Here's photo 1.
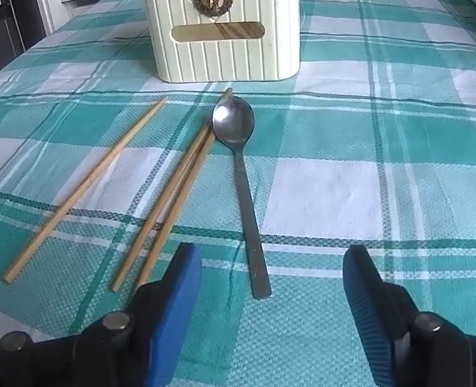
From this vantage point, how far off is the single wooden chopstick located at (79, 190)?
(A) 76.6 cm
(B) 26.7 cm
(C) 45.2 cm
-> (B) 26.7 cm
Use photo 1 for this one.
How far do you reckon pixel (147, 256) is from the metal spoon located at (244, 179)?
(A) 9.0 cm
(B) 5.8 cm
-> (A) 9.0 cm
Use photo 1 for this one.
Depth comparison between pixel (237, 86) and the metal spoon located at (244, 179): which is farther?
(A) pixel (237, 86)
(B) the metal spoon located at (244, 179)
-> (A) pixel (237, 86)
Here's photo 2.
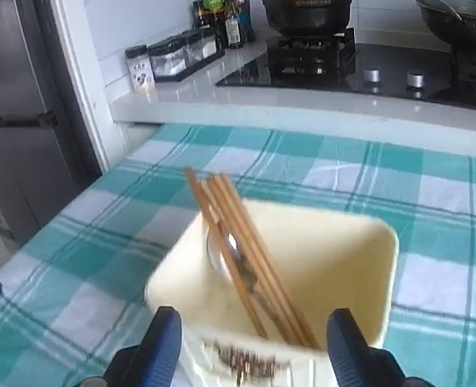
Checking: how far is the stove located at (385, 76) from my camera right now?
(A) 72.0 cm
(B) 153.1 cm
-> (A) 72.0 cm
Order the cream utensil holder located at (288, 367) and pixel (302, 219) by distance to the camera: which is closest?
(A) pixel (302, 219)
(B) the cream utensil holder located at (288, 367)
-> (B) the cream utensil holder located at (288, 367)
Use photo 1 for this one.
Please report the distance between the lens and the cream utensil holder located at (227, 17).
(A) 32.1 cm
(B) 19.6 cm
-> (A) 32.1 cm
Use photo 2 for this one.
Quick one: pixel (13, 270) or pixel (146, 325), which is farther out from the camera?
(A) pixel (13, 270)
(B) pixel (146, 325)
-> (A) pixel (13, 270)
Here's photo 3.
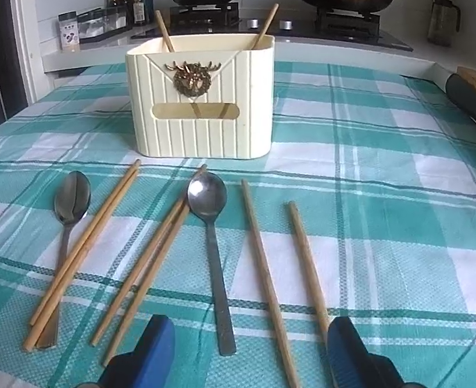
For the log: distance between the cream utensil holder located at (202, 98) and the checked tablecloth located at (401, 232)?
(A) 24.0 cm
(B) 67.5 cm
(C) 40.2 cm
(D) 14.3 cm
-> (A) 24.0 cm
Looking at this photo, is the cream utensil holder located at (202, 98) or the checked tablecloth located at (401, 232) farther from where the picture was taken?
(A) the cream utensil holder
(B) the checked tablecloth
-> (A) the cream utensil holder
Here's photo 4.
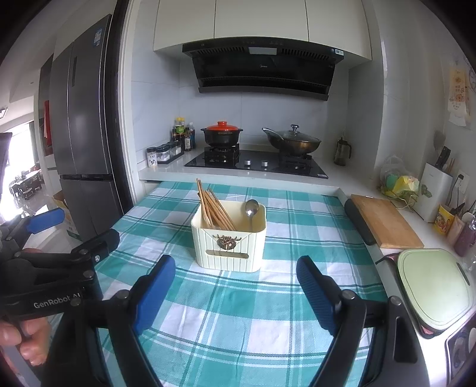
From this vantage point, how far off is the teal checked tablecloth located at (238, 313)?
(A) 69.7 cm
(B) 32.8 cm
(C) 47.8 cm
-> (B) 32.8 cm
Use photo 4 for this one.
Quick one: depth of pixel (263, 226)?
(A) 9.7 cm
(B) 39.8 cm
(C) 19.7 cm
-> (B) 39.8 cm
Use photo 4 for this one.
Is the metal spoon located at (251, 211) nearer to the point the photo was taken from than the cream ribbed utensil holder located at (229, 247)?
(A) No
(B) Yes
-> (A) No
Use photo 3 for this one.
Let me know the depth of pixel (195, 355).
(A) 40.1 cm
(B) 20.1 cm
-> (B) 20.1 cm
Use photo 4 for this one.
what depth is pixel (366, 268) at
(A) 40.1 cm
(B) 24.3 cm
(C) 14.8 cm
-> (A) 40.1 cm
